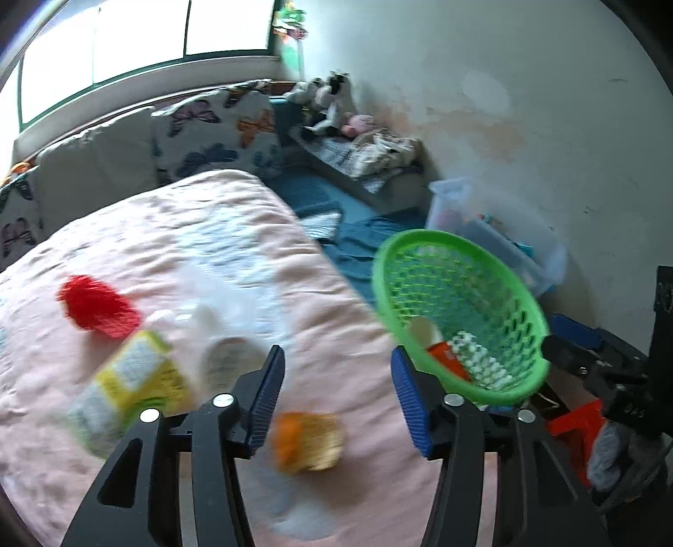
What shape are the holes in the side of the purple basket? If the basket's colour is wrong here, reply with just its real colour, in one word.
Green
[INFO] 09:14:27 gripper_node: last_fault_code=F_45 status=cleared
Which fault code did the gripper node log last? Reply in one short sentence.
The last fault code logged was F_45.
How far is the yellow-green carton seen at [131, 391] from where the picture was taken?
Its depth is about 118 millimetres.
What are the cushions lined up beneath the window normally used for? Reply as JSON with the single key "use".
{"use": "resting or leaning on"}
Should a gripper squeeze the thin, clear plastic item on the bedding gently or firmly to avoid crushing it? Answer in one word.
Gently
What distance separates the orange wrapper seen at [307, 442] from the camera?
148 millimetres or so.
